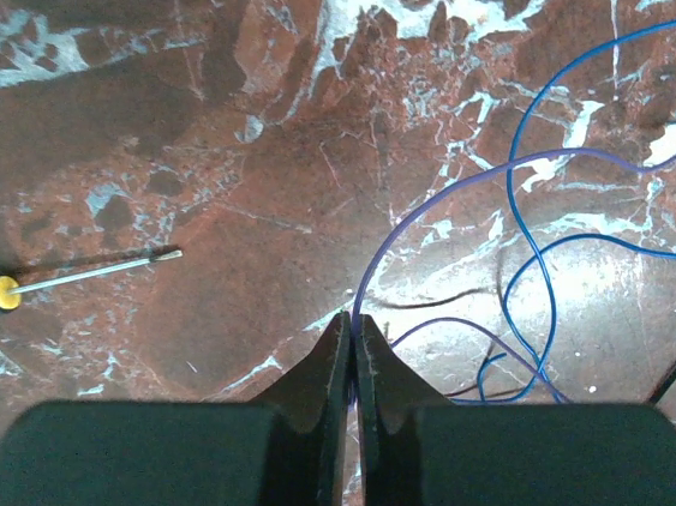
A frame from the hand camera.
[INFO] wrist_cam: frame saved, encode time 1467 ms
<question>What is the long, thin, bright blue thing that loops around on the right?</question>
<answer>It looks like a wire or cable.</answer>
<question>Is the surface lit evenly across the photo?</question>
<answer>No, there is a bright glare on the surface at the lower right, while other parts are darker.</answer>
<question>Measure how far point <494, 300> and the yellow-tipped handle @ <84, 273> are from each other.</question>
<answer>18.0 cm</answer>
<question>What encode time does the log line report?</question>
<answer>1467 ms</answer>
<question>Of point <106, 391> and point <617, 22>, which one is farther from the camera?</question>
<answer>point <106, 391></answer>
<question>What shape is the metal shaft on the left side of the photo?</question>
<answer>Long, thin and straight</answer>
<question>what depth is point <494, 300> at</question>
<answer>21.2 cm</answer>
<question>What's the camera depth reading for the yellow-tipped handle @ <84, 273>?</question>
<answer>20.2 cm</answer>
